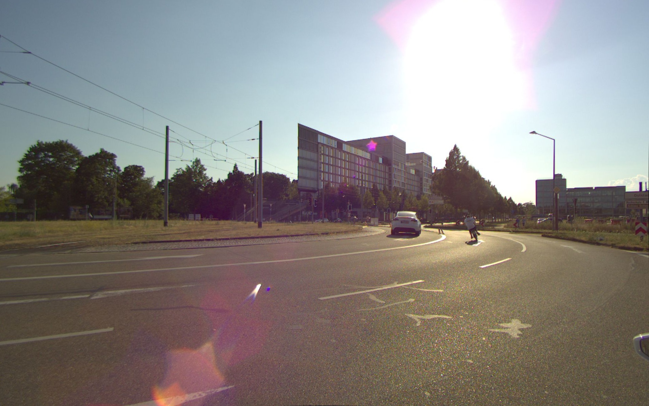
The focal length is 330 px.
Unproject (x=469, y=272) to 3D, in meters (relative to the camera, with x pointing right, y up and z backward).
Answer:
(3.44, -1.56, -8.07)

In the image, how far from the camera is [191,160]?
71555mm

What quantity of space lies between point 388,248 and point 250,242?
5.64 m

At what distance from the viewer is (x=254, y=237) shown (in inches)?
634

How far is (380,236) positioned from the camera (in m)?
19.2

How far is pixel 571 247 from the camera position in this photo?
15195 millimetres

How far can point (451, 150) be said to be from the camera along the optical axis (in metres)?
64.8

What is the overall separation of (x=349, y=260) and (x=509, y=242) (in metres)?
11.0

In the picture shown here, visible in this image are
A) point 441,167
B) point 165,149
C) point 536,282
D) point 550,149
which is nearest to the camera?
point 536,282

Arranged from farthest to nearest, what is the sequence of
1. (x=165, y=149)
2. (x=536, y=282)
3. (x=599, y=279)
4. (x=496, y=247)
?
(x=165, y=149) → (x=496, y=247) → (x=599, y=279) → (x=536, y=282)

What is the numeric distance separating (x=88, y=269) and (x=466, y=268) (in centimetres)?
939

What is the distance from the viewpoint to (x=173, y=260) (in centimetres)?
921

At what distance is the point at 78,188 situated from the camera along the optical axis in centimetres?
7216

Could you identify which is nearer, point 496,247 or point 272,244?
point 272,244

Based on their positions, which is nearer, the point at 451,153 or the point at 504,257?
the point at 504,257

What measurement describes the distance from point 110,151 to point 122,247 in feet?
260

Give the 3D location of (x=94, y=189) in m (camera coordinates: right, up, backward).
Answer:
(-49.61, 3.24, -70.87)

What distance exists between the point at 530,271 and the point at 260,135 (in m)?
23.4

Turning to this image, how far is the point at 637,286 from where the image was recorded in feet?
22.9

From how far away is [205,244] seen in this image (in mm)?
12799

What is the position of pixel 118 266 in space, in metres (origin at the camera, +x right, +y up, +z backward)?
(-5.20, -1.46, -8.29)

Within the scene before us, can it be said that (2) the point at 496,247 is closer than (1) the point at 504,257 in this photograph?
No

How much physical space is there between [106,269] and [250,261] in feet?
11.2
